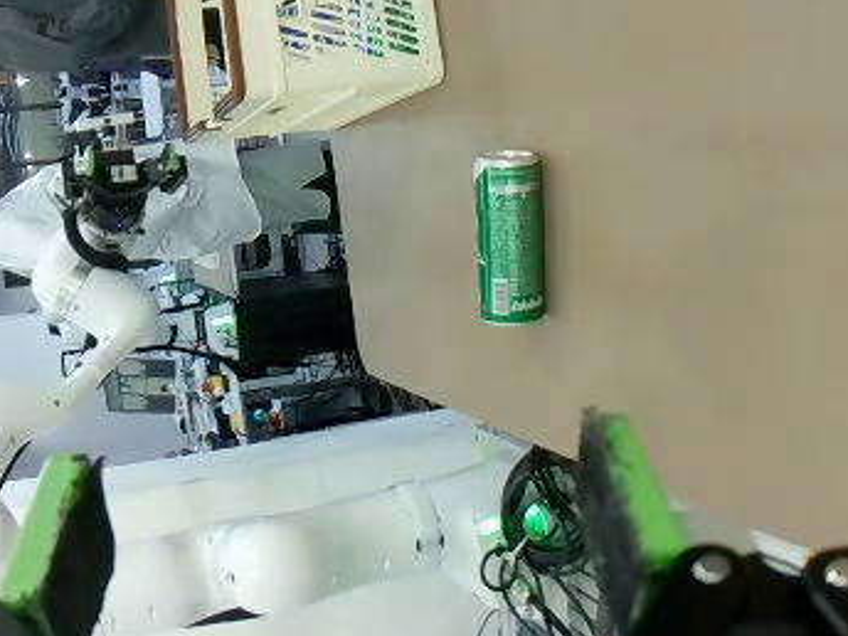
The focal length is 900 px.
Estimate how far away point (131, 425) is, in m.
4.147
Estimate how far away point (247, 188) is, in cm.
204.8
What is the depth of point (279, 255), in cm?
368.0
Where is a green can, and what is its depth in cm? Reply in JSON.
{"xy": [509, 178], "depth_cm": 66.4}
